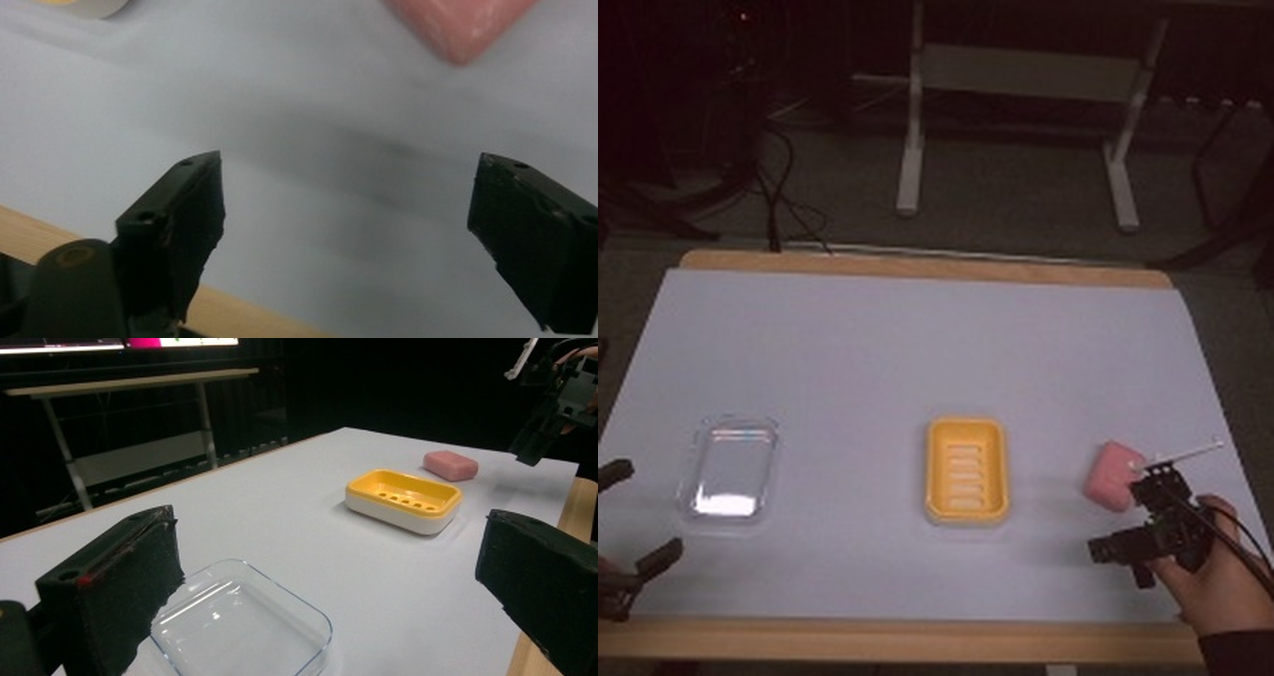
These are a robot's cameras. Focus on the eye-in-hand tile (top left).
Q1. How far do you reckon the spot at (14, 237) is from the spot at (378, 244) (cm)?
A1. 17.7 centimeters

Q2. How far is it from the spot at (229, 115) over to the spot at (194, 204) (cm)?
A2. 8.7 centimeters

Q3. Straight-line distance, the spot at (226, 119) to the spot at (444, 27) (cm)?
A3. 9.6 centimeters

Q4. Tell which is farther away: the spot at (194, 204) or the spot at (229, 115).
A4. the spot at (229, 115)

